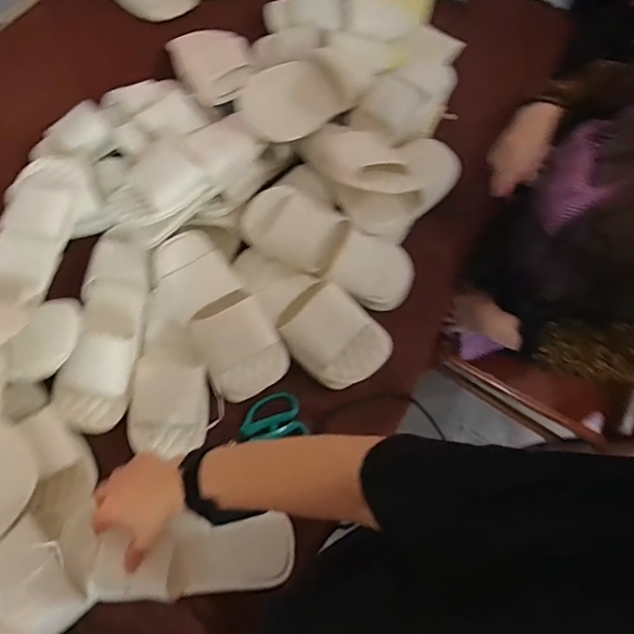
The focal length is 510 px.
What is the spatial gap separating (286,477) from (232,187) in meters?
0.455

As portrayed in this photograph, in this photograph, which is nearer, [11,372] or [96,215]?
[11,372]

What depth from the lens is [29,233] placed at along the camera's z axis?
2.263 feet

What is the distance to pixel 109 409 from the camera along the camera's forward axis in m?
0.663

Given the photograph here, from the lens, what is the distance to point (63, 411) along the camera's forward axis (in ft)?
2.160

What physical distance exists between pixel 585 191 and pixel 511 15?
0.501 m

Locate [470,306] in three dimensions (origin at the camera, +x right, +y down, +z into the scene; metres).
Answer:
(0.266, -0.022, 0.928)

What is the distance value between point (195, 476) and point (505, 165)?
74.4cm

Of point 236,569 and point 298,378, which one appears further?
point 298,378

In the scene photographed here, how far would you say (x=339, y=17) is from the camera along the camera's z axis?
0.932 metres

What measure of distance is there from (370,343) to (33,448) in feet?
1.484

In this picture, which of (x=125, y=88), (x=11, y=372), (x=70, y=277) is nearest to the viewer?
(x=11, y=372)

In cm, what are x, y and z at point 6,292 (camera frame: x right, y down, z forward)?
(-43.9, -3.3, 67.3)

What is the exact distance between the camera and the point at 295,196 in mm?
723

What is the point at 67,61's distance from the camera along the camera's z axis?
2.942 ft

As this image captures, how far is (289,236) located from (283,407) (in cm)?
24.2

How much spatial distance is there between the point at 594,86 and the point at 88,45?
0.925 m

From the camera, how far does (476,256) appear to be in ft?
3.179

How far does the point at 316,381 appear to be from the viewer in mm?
734

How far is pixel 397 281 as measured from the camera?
2.554ft

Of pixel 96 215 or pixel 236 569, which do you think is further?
pixel 96 215

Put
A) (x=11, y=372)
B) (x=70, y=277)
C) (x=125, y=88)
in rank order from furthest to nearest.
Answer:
1. (x=125, y=88)
2. (x=70, y=277)
3. (x=11, y=372)

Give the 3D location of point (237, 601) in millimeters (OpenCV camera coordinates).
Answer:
(-100, 342, 645)
